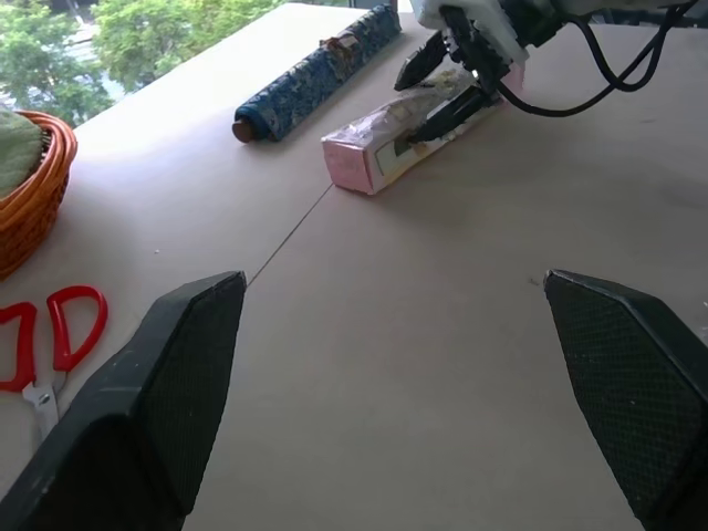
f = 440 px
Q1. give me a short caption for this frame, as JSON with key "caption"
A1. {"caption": "Wrist view of a pale tabletop with scissors, a basket and a second robot gripper at a pink box"}

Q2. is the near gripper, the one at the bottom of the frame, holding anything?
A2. No, its two black fingers are open with nothing between them.

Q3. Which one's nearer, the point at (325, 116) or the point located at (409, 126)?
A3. point located at (409, 126)

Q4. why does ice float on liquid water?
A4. Ice is less dense than liquid water because its molecules spread out into an open crystal structure when it freezes.

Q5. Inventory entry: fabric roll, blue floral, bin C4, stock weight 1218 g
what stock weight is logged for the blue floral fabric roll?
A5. The logged stock weight is 1218 g.

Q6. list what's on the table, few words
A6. red-handled scissors, wicker basket, blue patterned roll, pink box

